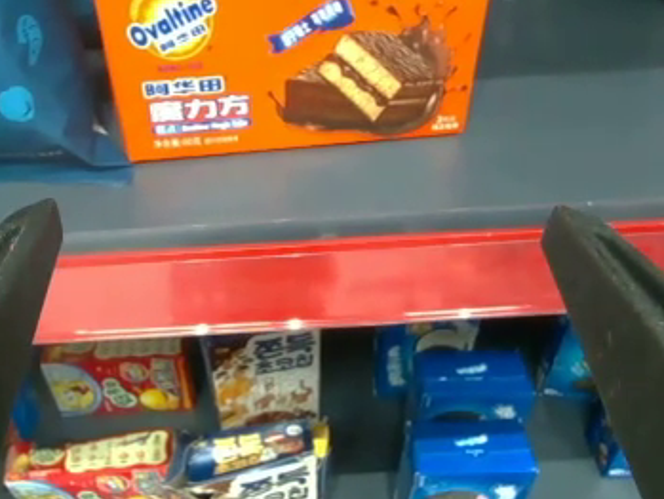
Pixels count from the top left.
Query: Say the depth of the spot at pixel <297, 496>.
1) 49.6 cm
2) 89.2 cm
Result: 1
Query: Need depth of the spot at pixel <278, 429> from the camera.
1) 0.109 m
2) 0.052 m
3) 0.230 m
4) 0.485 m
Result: 4
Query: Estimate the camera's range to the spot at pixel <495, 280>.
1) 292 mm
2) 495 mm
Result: 1
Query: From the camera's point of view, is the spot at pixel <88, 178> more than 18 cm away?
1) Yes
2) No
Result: 1
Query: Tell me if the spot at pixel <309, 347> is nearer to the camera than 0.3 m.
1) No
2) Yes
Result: 1
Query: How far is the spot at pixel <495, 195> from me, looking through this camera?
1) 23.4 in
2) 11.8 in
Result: 2
